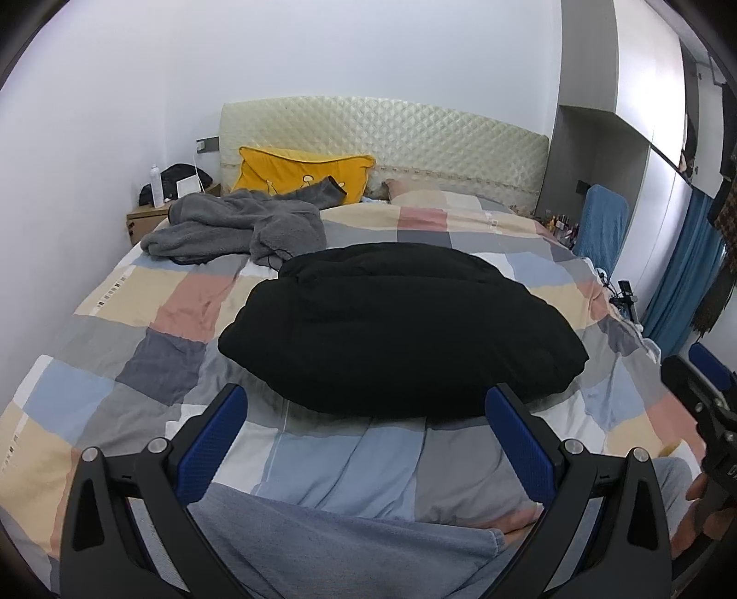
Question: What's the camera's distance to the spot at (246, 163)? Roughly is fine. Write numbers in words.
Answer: One hundred eleven centimetres.

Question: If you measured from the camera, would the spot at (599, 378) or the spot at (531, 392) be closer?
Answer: The spot at (531, 392).

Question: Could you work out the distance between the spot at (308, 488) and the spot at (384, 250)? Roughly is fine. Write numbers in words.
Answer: Thirty-eight centimetres.

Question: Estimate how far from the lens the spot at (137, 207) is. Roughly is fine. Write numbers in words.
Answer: One hundred eight centimetres.

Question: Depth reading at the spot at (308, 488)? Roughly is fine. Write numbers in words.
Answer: Twenty-nine centimetres.

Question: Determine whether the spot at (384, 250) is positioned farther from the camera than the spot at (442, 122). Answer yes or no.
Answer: No.

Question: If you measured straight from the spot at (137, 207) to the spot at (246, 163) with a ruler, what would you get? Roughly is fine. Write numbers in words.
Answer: Sixty-eight centimetres.

